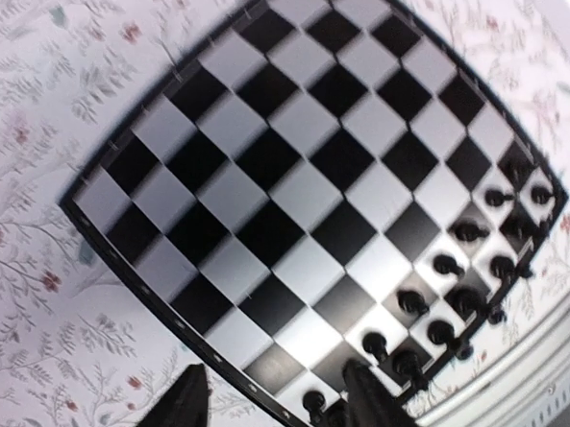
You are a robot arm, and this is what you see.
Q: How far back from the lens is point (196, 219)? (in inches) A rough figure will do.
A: Approximately 8 in
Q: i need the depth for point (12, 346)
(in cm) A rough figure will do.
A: Approximately 21 cm
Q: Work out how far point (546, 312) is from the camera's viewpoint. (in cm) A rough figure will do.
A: Approximately 21 cm
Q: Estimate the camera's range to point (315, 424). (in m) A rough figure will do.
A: Approximately 0.20 m
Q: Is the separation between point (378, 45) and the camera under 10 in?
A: Yes
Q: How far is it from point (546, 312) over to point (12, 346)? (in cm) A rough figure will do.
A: Approximately 48 cm
